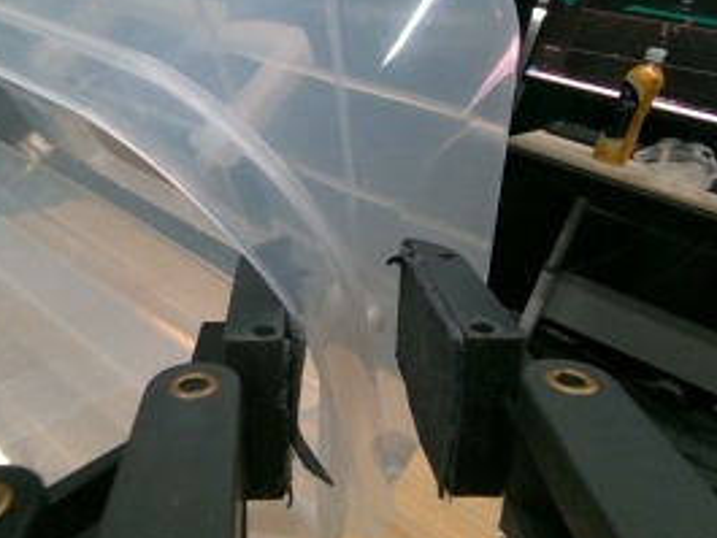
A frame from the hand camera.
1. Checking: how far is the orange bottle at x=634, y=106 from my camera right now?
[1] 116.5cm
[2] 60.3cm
1
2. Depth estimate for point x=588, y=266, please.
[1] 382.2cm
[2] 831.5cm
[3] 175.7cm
3
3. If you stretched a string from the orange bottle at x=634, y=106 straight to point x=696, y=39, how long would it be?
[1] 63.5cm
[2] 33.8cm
2
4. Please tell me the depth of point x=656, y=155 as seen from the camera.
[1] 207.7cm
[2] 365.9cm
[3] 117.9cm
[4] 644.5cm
3
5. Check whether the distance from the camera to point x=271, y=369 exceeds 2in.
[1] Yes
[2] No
1
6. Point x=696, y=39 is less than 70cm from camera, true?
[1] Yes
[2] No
2
